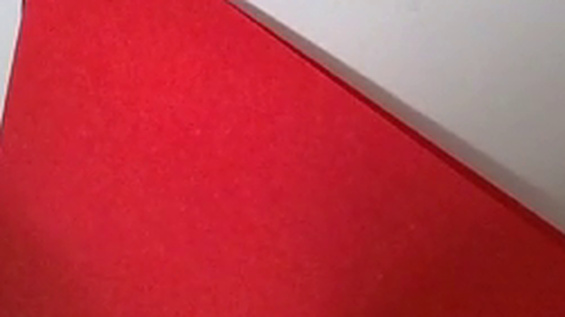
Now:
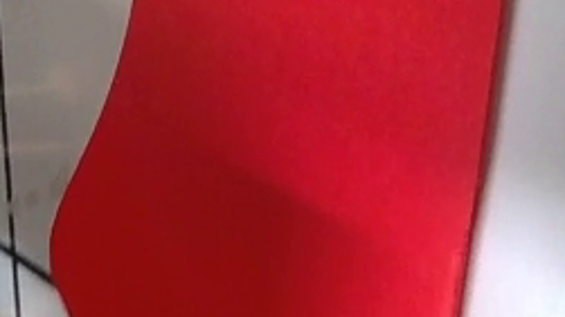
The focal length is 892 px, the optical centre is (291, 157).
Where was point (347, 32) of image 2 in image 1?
out of view
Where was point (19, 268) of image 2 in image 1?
out of view
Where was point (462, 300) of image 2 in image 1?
out of view
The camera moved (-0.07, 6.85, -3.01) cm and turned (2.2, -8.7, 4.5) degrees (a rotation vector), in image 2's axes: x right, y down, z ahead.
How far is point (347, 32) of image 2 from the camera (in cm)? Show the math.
Same point in image 1: out of view, so can't triangulate
Depth by eye ~ 14.1 cm
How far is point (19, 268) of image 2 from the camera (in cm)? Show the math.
Same point in image 1: out of view, so can't triangulate
Depth by eye ~ 26.6 cm
